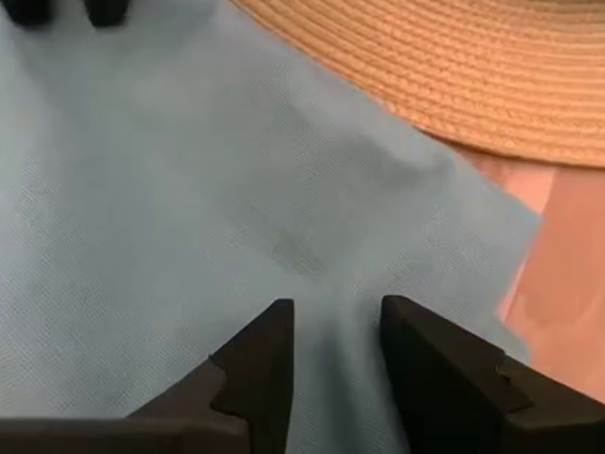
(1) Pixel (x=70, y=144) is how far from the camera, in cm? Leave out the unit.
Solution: 12.7
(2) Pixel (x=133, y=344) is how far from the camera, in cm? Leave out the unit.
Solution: 11.2
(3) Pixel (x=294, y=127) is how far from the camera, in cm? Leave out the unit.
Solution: 13.9
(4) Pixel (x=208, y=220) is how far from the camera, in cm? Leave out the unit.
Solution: 12.7
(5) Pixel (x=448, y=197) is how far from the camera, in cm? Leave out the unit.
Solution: 13.8
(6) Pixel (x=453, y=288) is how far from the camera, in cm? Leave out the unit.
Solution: 12.8
